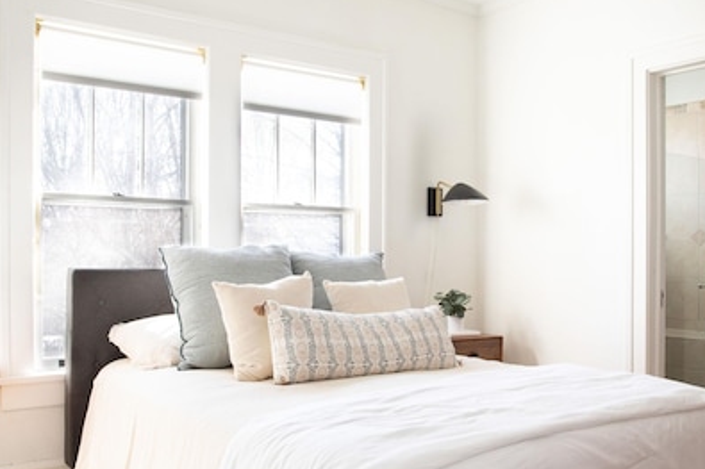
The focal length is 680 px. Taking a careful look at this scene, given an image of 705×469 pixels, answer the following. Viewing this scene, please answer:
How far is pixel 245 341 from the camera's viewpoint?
2.64 m

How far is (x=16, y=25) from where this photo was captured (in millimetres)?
3102

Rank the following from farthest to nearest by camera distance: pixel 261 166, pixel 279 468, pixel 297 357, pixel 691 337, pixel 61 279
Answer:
1. pixel 691 337
2. pixel 261 166
3. pixel 61 279
4. pixel 297 357
5. pixel 279 468

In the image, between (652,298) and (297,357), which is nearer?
(297,357)

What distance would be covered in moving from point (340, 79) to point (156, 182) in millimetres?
1317

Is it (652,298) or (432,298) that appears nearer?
(652,298)

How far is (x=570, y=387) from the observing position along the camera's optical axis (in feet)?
7.10

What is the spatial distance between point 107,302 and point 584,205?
8.96 feet

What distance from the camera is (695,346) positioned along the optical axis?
4798mm

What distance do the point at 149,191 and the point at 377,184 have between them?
141 centimetres

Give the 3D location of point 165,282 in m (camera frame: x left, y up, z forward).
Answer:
(0.90, -0.23, 3.29)

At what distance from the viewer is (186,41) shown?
356 cm

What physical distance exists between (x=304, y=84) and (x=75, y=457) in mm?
2359

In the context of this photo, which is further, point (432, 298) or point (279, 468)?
point (432, 298)

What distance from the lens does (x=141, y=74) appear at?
3.52 metres

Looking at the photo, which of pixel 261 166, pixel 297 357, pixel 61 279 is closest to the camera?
pixel 297 357

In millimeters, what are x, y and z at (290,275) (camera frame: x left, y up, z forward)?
(298, -198, 3258)

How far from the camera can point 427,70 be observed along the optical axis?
4539 millimetres

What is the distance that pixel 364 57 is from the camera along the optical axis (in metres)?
4.21

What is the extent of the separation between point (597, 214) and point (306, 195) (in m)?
1.72

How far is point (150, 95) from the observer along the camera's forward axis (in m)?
3.57

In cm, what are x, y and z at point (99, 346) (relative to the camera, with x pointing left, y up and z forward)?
(115, -51, 307)

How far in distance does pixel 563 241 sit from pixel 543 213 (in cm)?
24
